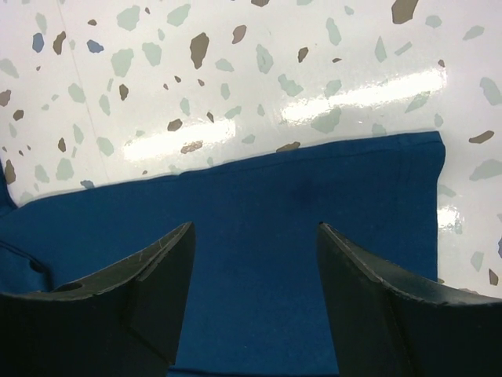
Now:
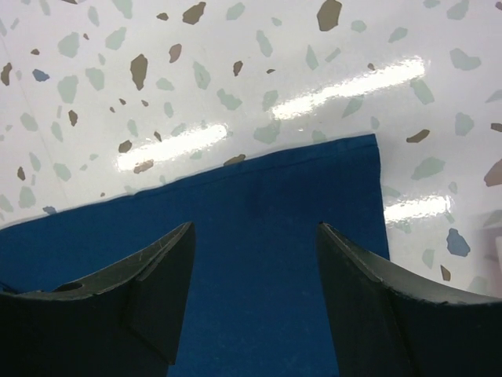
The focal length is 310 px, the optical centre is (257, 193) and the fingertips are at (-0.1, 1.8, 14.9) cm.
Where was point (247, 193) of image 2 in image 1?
[298, 181]
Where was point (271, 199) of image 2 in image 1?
[322, 189]
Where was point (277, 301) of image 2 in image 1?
[315, 293]
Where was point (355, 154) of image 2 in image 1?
[419, 149]
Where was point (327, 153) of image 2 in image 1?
[389, 146]
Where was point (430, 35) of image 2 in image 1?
out of view
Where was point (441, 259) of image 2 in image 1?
[490, 263]
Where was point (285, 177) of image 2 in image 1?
[339, 168]
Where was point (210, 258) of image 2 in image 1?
[251, 245]
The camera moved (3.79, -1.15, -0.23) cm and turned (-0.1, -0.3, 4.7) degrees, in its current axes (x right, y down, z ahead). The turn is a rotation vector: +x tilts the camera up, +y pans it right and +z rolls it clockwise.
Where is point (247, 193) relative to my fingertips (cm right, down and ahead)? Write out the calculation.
In image 1: (298, 181)
Lens distortion: small
With the camera's turn undone = (298, 181) rotated by (0.1, 0.3, -4.7) degrees = (299, 177)
Disparity in x = 299 - 247 = 52 px
Pixels from centre = 299 - 257 = 42 px
Depth = (focal length * move right - pixels from centre * move ahead) / disparity = (310 * 3.79 - 42 * (-0.23)) / 52 = (1174.9 - (-9.66)) / 52 = 1184.56 / 52 = 22.8 cm
Right of the camera = (x - centre x) * depth / focal length = (247 - 257) * 22.8 / 310 = -0.7 cm
Down from the camera = (y - centre y) * depth / focal length = (193 - 193) * 22.8 / 310 = 0.0 cm
From the fingertips = (right, down, depth) - fingertips = (-0.7, 0.0, 22.8) - (-0.1, 1.8, 14.9) = (-0.6, -1.8, 7.9) cm
If I closed now, would that point be between the fingertips? no
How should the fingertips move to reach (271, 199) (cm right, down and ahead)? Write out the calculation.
In image 1: (322, 189)
Lens distortion: small
With the camera's turn undone = (322, 189) rotated by (0.1, 0.3, -4.7) degrees = (323, 183)
Disparity in x = 323 - 271 = 52 px
Pixels from centre = 323 - 257 = 66 px
Depth = (focal length * move right - pixels from centre * move ahead) / disparity = (310 * 3.79 - 66 * (-0.23)) / 52 = (1174.9 - (-15.18)) / 52 = 1190.08 / 52 = 22.9 cm
Right of the camera = (x - centre x) * depth / focal length = (271 - 257) * 22.9 / 310 = 1.0 cm
Down from the camera = (y - centre y) * depth / focal length = (199 - 193) * 22.9 / 310 = 0.4 cm
From the fingertips = (right, down, depth) - fingertips = (1.0, 0.4, 22.9) - (-0.1, 1.8, 14.9) = (1.1, -1.4, 8.0) cm
If I closed now, would that point be between the fingertips? no
